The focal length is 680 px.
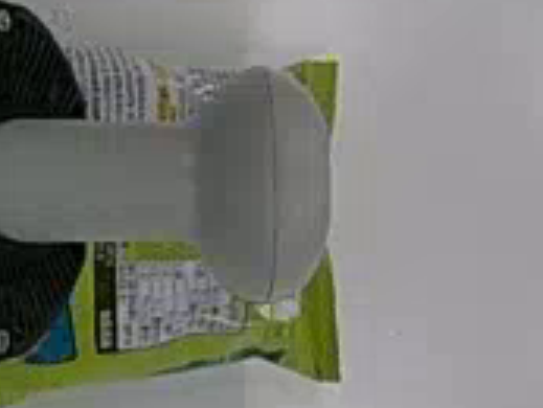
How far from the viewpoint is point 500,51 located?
51.2cm

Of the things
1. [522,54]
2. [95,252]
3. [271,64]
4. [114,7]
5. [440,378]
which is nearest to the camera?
[95,252]

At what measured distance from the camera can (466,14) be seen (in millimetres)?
492

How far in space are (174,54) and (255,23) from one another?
0.058 meters

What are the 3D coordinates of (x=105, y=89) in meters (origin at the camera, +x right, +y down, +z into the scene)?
(-0.070, -0.048, 0.288)

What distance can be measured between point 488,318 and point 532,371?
6.4cm

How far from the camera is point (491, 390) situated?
477 mm

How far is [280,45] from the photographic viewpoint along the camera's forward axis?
400mm

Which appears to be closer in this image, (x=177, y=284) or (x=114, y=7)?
(x=177, y=284)

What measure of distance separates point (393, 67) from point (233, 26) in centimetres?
12.2

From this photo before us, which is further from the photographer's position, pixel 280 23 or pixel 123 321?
pixel 280 23

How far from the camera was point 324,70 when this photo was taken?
369 millimetres

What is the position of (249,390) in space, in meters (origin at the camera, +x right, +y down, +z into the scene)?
(-0.012, 0.100, 0.372)

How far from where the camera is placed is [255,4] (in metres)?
0.393

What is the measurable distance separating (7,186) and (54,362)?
10.3 cm

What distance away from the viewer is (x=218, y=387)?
0.362 metres

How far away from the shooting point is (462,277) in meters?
0.470

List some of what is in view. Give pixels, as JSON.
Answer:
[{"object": "pale grey pistol-shaped scanner", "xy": [262, 186]}]
